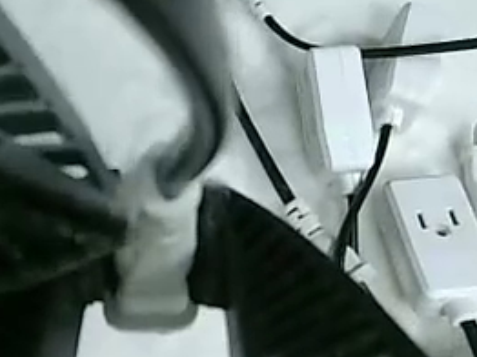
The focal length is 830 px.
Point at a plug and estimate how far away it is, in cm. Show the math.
Position in the image: (443, 259)
Edges: (414, 178), (465, 319)
Apparent span = sqrt((465 - 414)^2 + (319 - 178)^2) = 150 px
Actual span: about 5.2 cm
Distance = focal length * actual span / apparent span = 830 * 5.2 / 150 = 28.8 cm
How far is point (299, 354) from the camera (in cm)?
9.4
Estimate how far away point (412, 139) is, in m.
0.336
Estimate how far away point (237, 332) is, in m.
0.101
